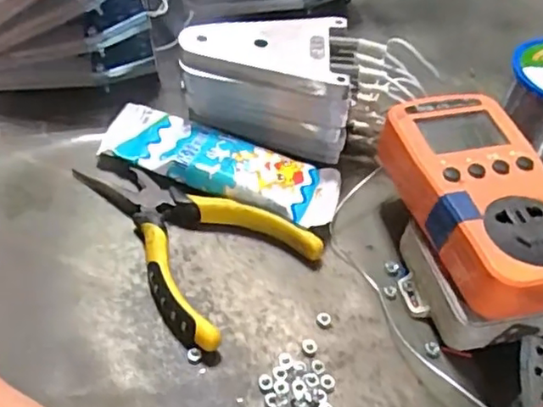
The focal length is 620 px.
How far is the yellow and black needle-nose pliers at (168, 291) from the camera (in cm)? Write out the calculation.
Edges: (72, 173), (220, 343)
Physical size across the line of sight ≈ 13.1 cm
Size in the image = sqrt((220 - 72)^2 + (343 - 173)^2) = 225 px
Depth = focal length * physical size / size in the image = 620 * 13.1 / 225 = 36.1 cm
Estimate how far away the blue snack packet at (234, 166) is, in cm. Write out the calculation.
Edges: (107, 128), (338, 204)
Physical size across the line of sight ≈ 15.3 cm
Size in the image = sqrt((338 - 107)^2 + (204 - 128)^2) = 243 px
Depth = focal length * physical size / size in the image = 620 * 15.3 / 243 = 39.0 cm
